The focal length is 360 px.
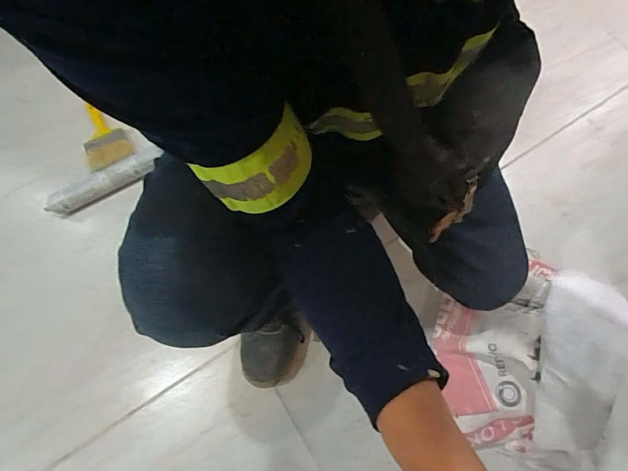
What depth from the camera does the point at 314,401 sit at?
68.1 cm

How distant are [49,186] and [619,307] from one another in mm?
1599

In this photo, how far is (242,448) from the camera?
2.283ft

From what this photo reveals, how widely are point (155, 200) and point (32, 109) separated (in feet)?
4.009

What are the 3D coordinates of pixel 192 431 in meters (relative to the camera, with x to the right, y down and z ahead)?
(-0.229, 0.376, 0.722)

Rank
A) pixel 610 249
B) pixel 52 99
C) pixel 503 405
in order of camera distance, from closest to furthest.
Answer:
pixel 503 405 → pixel 610 249 → pixel 52 99

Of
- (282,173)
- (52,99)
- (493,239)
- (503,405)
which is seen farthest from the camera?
(52,99)

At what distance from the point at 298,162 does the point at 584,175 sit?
0.836 m

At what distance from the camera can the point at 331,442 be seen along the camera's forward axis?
67.1 centimetres

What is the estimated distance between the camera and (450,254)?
501 mm

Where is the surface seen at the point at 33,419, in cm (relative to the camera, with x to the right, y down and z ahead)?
(-53.8, 35.7, 76.0)

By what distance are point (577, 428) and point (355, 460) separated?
37.1 cm

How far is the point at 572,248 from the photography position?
29.25 inches

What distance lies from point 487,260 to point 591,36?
3.084 feet

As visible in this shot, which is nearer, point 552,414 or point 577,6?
point 552,414

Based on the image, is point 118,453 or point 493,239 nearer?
point 493,239

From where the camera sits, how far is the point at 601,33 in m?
0.952

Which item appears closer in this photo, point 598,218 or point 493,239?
point 493,239

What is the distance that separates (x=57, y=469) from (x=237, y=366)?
0.359m

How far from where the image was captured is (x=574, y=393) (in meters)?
0.467

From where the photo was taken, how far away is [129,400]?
752 millimetres

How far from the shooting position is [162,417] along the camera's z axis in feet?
2.408

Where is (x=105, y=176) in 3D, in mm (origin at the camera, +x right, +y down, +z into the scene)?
(-466, -135, 871)
